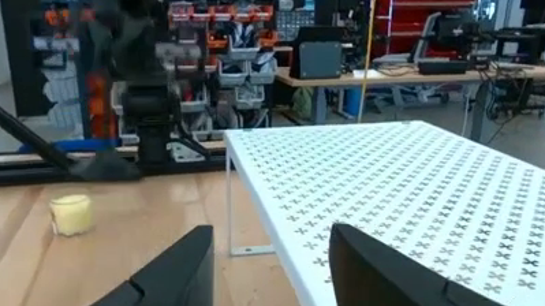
Input: To pick up the yellow candle, how wide is it across?
Output: 4.4 centimeters
